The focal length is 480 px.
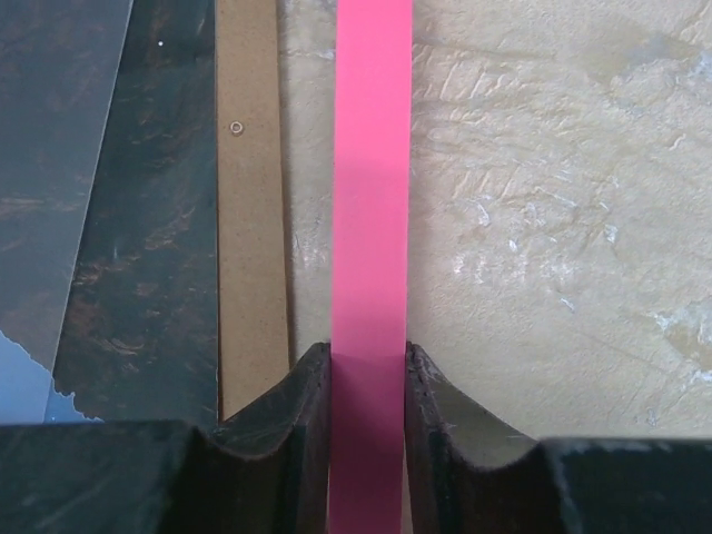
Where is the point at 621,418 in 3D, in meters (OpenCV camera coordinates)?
(0.083, 0.047, 0.146)

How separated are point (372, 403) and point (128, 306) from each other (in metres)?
0.09

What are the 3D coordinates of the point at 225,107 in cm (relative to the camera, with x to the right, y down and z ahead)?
(-4.1, -5.0, 15.3)

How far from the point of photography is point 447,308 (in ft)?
0.49

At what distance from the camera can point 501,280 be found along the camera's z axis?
0.486 ft

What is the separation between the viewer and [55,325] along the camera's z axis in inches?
6.24

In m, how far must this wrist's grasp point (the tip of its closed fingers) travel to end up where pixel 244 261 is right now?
0.05

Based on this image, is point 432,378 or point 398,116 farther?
point 398,116

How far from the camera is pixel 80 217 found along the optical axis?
0.16 metres

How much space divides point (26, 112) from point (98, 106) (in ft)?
0.08

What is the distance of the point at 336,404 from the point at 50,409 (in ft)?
0.33

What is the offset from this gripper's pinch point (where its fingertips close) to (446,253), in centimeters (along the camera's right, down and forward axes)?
(2.4, -3.3, 0.2)

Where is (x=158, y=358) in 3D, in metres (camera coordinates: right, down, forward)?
(-0.063, 0.029, 0.156)

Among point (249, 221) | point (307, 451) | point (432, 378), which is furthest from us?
point (249, 221)

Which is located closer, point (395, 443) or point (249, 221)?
point (395, 443)

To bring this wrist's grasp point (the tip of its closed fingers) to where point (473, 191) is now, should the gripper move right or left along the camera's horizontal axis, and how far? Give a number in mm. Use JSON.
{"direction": "right", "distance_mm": 32}

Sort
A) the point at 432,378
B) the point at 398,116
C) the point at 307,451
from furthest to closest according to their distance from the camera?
1. the point at 398,116
2. the point at 432,378
3. the point at 307,451

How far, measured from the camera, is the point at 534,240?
0.483 ft

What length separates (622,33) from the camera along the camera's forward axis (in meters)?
0.14

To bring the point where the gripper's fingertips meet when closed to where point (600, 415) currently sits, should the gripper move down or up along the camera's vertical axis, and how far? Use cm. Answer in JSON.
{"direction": "down", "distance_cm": 1.8}

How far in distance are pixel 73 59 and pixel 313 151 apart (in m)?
0.08

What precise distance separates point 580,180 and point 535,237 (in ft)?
0.07

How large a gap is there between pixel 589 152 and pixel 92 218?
0.16 metres

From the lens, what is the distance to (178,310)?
0.15 m

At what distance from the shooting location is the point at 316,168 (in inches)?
6.01

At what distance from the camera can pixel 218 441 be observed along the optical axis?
0.08 metres

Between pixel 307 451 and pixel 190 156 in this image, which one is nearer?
pixel 307 451
